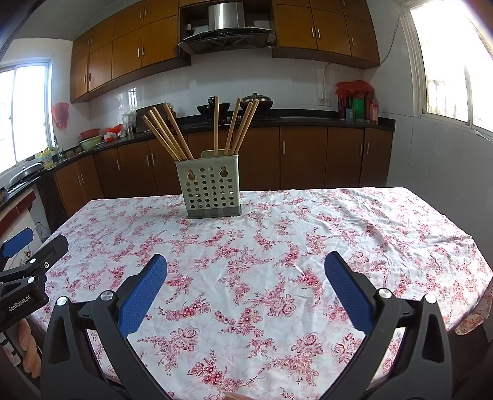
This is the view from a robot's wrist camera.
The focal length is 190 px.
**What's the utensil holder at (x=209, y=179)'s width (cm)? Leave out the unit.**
12.5

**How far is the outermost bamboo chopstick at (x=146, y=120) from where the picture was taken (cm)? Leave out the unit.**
29.4

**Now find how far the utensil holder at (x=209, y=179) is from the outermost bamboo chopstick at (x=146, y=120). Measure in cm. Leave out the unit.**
17.8

